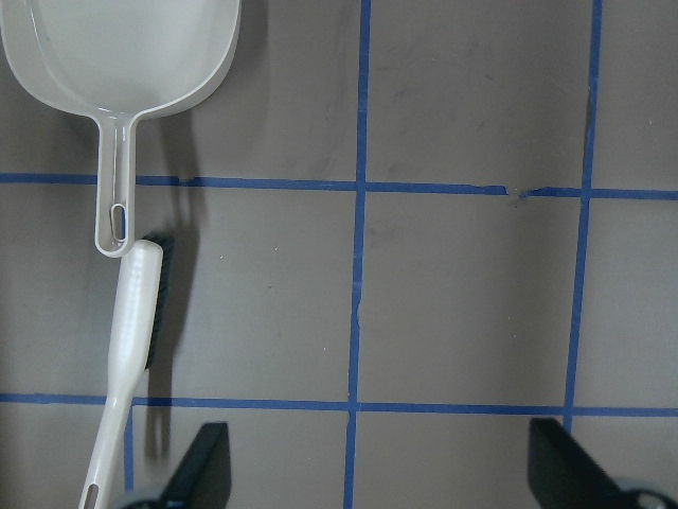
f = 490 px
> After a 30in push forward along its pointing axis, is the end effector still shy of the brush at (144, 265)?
nope
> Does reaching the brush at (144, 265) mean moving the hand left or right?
left
